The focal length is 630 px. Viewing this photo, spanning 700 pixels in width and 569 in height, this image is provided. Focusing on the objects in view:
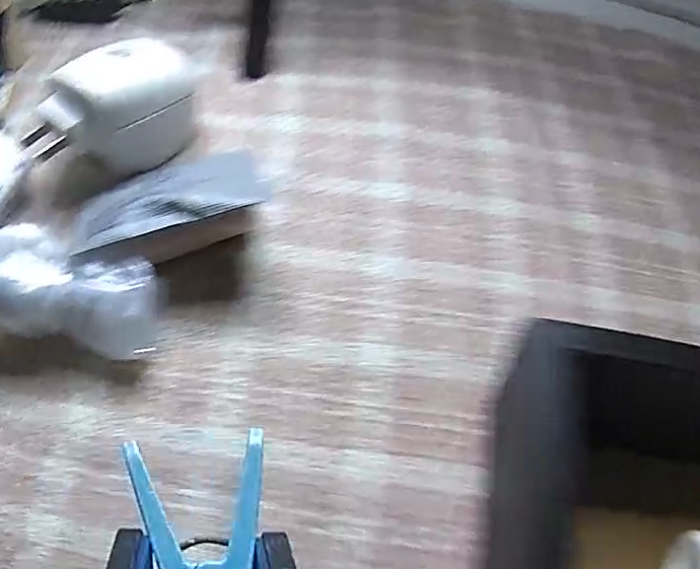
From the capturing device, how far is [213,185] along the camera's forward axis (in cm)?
21.7

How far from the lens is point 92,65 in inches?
9.17

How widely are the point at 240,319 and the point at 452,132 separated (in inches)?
5.51

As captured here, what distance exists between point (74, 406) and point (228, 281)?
7.2 centimetres

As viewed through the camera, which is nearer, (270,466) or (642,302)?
(270,466)

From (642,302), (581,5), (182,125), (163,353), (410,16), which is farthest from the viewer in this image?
(581,5)

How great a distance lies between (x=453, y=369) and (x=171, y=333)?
9.8 centimetres

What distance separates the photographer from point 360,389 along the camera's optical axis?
20.1cm

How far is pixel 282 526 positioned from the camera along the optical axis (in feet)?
0.562

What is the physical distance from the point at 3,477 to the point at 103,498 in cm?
3.7

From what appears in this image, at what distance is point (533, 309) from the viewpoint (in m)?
0.225

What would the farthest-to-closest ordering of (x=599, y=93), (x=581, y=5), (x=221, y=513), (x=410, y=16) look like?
(x=581, y=5) → (x=410, y=16) → (x=599, y=93) → (x=221, y=513)

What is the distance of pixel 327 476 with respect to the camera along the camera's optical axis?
182 mm

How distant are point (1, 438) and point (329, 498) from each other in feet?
0.367

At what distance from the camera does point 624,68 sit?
341 mm

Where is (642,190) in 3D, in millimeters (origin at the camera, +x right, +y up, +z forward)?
(140, 48, 272)

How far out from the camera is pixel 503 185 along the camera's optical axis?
0.870 ft

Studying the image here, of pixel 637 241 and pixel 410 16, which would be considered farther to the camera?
pixel 410 16

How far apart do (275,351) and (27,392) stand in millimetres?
88

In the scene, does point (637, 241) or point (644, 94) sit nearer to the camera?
point (637, 241)

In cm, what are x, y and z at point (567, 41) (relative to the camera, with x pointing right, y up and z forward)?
(14.0, 15.2, 35.3)

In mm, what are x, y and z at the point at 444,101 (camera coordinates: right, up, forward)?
(50, 90, 300)

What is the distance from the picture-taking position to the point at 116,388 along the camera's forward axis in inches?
7.72
